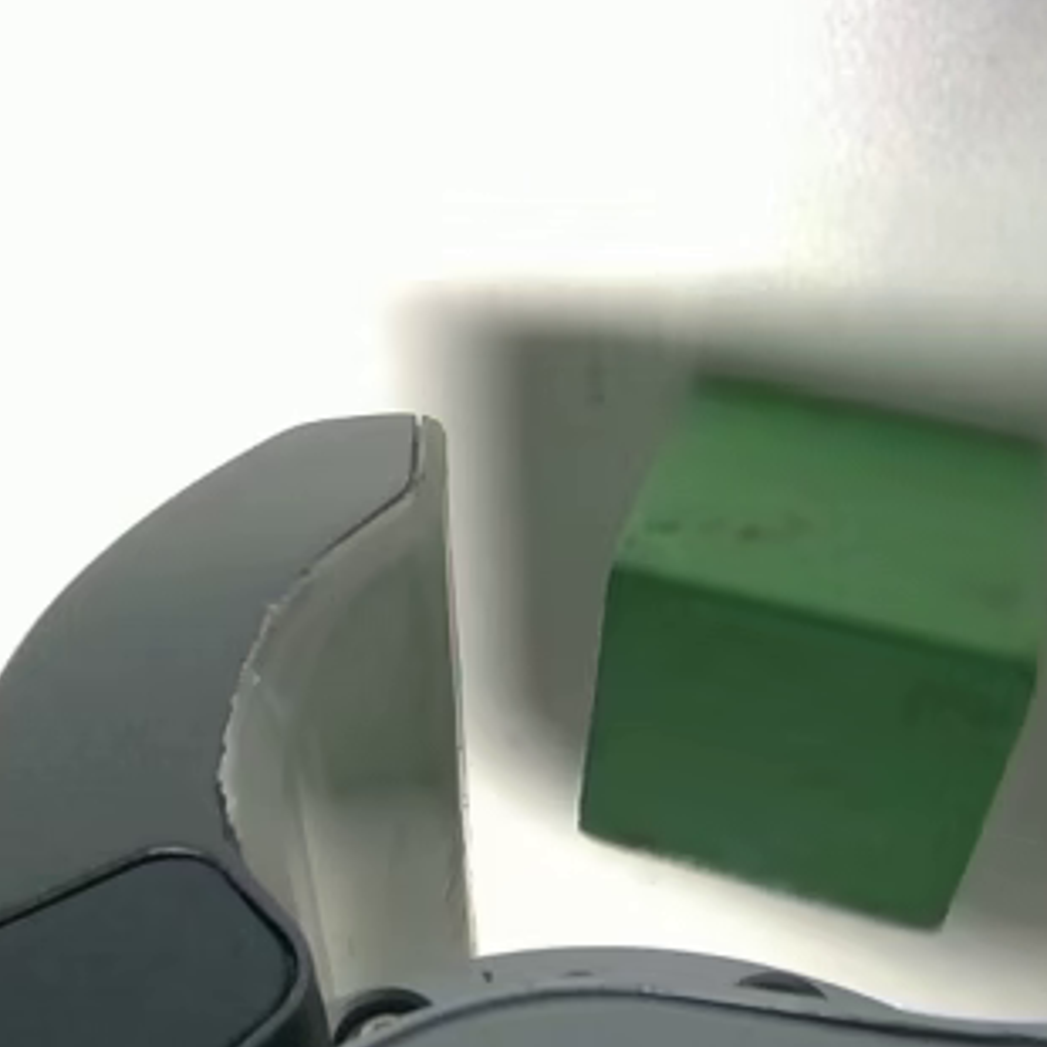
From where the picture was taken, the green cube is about 126mm away.
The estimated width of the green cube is 40mm.
